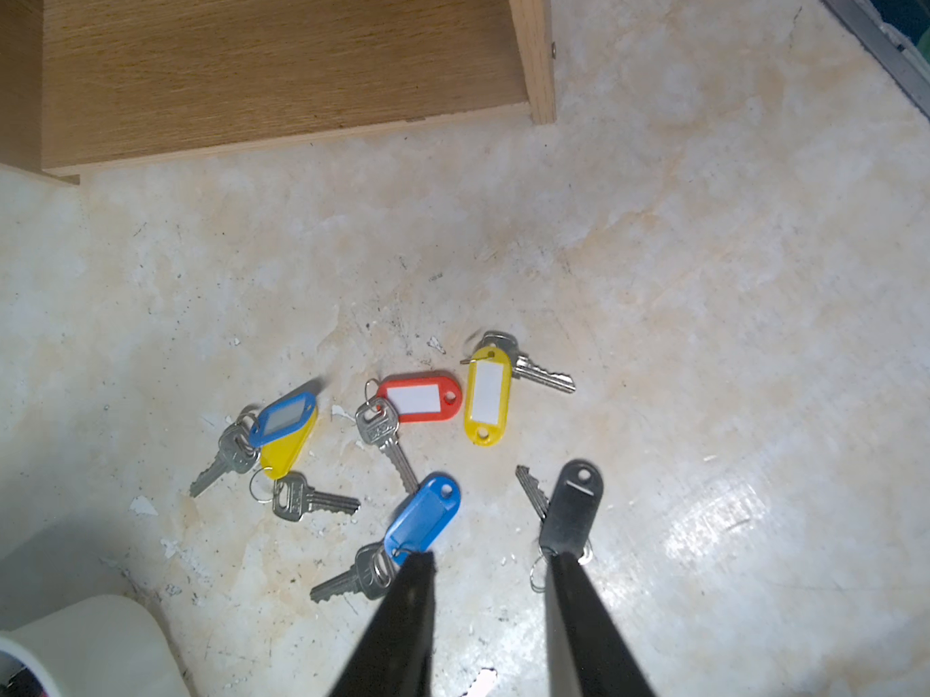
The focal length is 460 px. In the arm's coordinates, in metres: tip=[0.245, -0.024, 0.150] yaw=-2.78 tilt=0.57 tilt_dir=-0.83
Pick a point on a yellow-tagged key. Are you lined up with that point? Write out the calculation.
Yellow-tagged key: at (490, 363)
Going straight down, the gripper lands at: (536, 444)
Offset right in the image ~ -0.024 m
Offset up in the image ~ 0.039 m
Image right, in the arm's axes = (cos(yaw), sin(yaw)) = (cos(-2.78), sin(-2.78)) = (-0.935, -0.354)
Image up, in the arm's axes = (-sin(yaw), cos(yaw)) = (0.354, -0.935)
Move = offset right * image right + offset up * image up = -0.024 * (-0.935, -0.354) + 0.039 * (0.354, -0.935) = (0.036, -0.028) m
New position = tip + move = (0.245, -0.024) + (0.036, -0.028) = (0.281, -0.052) m
Distance to move = sqrt(0.036**2 + (-0.028)**2) = 0.046 m
Lined up (within 0.02 m)? 0.046 >= 0.02, so no
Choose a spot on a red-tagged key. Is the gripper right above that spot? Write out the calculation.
Red-tagged key: at (422, 394)
Going straight down, the gripper lands at: (536, 444)
Offset right in the image ~ -0.061 m
Offset up in the image ~ 0.023 m
Image right, in the arm's axes = (cos(yaw), sin(yaw)) = (cos(-2.78), sin(-2.78)) = (-0.935, -0.354)
Image up, in the arm's axes = (-sin(yaw), cos(yaw)) = (0.354, -0.935)
Move = offset right * image right + offset up * image up = -0.061 * (-0.935, -0.354) + 0.023 * (0.354, -0.935) = (0.065, 0.000) m
New position = tip + move = (0.245, -0.024) + (0.065, 0.000) = (0.310, -0.024) m
Distance to move = sqrt(0.065**2 + 0.000**2) = 0.065 m
Lined up (within 0.02 m)? 0.065 >= 0.02, so no
